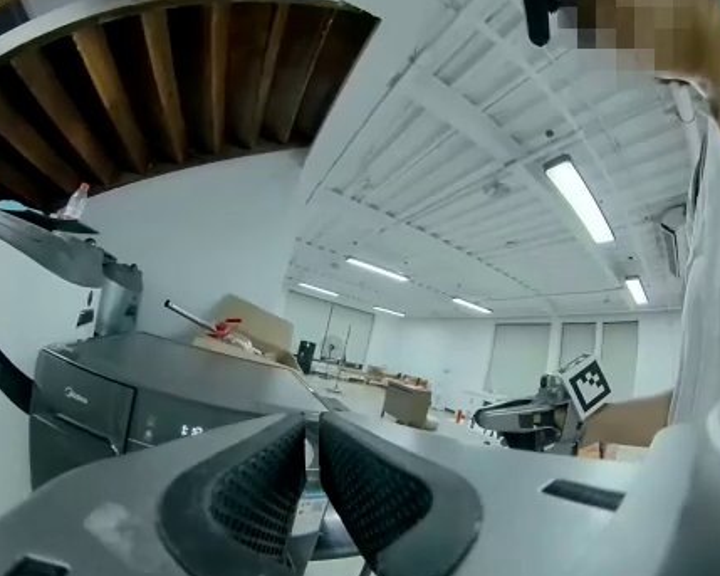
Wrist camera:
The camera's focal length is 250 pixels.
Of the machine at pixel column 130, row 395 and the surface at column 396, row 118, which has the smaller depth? The machine at pixel column 130, row 395
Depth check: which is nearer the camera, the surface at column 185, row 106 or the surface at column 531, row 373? The surface at column 185, row 106
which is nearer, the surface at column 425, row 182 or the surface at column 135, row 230 The surface at column 135, row 230
